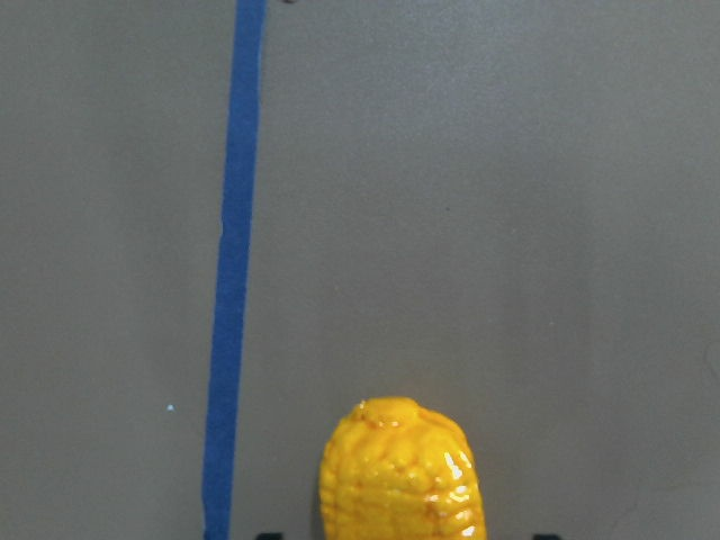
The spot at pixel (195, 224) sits 17.1 cm from the camera.
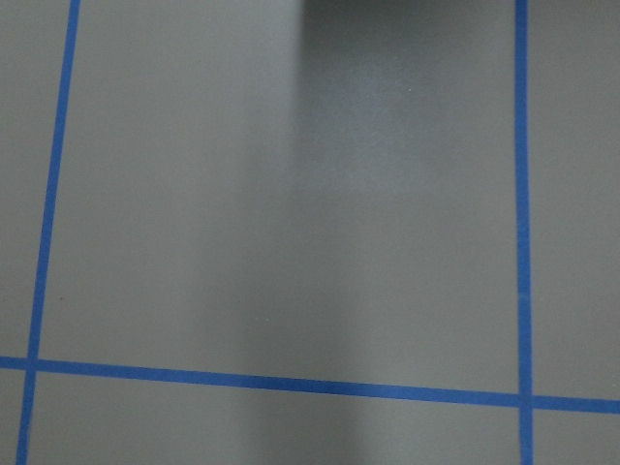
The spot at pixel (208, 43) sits 39.6 cm from the camera.
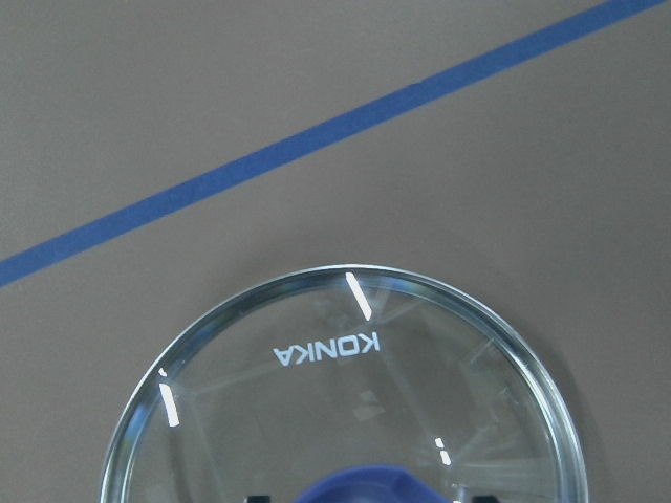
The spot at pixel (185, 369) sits 20.1 cm from the camera.
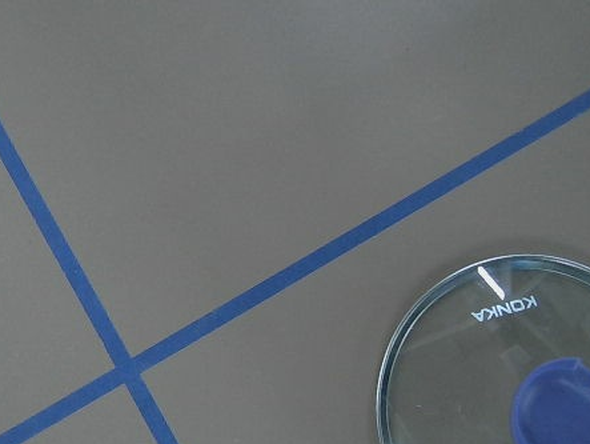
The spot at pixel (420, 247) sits 36.8 cm from the camera.
